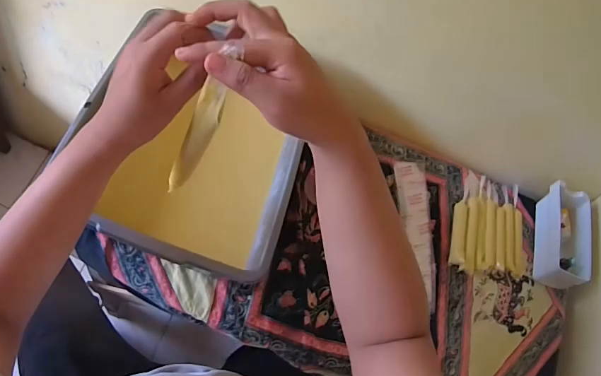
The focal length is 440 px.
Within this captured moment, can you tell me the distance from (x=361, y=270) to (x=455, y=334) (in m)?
0.40

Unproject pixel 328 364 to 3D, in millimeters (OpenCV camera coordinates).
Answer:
(56, 268, 628)

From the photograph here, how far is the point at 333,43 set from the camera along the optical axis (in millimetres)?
701

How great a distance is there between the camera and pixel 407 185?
2.595 ft

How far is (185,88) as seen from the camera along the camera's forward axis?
0.37 meters

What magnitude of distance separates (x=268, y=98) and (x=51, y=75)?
904 mm

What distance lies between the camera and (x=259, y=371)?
97.7 centimetres

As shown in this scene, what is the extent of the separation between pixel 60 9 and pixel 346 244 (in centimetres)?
78.3

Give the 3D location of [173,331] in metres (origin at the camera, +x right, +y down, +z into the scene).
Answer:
(-0.375, 0.466, 1.290)

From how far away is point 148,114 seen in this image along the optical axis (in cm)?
37.2

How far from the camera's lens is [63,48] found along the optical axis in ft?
2.87

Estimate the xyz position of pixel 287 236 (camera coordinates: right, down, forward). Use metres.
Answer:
(-0.018, 0.077, 0.698)

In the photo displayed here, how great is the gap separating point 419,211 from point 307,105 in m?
0.49

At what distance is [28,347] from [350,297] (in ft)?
1.69

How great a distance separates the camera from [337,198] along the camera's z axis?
1.348 feet

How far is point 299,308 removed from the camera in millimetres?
644

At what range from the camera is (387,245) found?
16.20 inches
